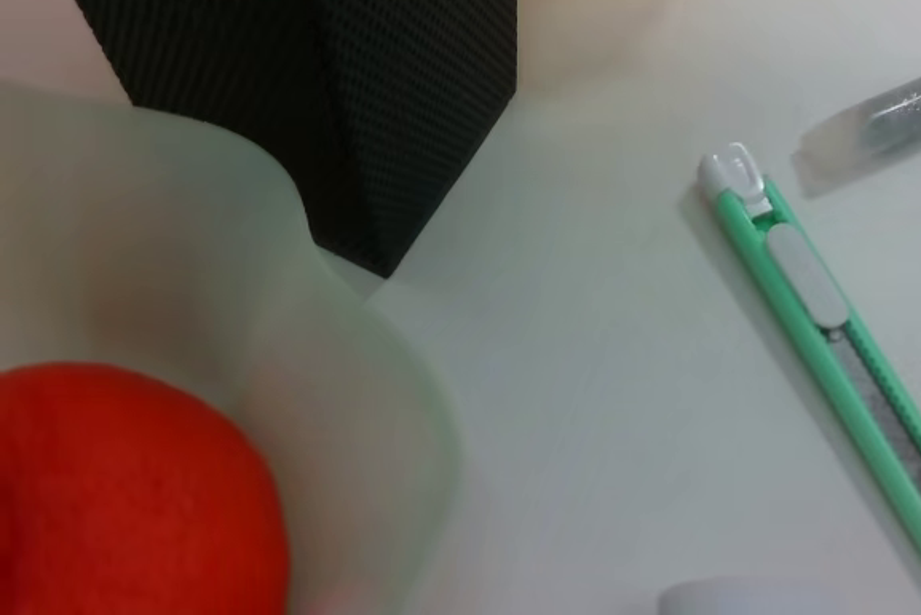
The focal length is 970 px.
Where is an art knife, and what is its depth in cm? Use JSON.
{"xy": [848, 376], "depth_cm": 23.3}
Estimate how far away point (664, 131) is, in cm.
27.7
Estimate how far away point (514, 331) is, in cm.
24.8
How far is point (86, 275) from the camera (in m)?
0.23
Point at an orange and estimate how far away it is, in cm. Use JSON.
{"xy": [130, 486], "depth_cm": 17.6}
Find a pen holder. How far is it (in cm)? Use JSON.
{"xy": [320, 56], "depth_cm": 17.8}
